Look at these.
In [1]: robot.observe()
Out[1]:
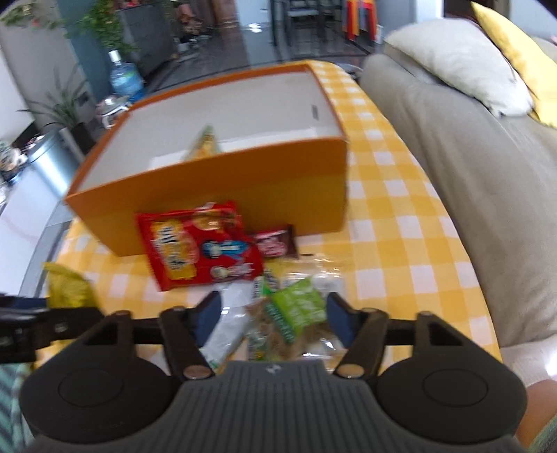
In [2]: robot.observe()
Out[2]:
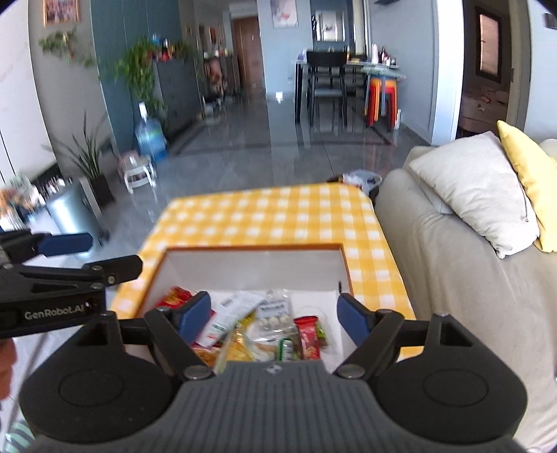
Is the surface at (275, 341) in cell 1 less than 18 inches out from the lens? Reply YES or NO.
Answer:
YES.
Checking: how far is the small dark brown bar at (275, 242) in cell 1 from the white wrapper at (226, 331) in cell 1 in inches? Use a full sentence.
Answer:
The Euclidean distance from the small dark brown bar at (275, 242) in cell 1 to the white wrapper at (226, 331) in cell 1 measures 3.8 inches.
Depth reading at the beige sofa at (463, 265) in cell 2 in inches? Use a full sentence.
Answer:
The depth of the beige sofa at (463, 265) in cell 2 is 19.2 inches.
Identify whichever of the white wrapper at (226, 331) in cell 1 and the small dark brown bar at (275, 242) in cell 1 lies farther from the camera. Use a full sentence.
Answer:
Of the white wrapper at (226, 331) in cell 1 and the small dark brown bar at (275, 242) in cell 1, the more remote from the camera is the small dark brown bar.
